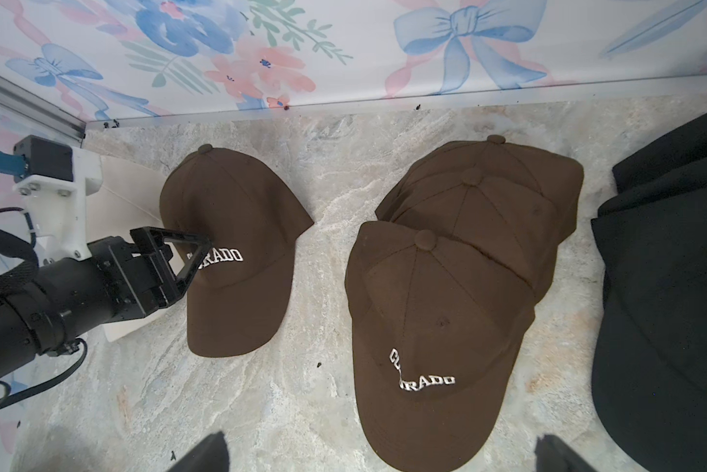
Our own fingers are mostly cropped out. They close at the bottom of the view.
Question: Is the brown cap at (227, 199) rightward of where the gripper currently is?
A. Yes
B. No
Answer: B.

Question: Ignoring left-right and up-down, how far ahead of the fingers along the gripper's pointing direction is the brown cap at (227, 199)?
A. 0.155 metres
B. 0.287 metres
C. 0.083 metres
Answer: B.

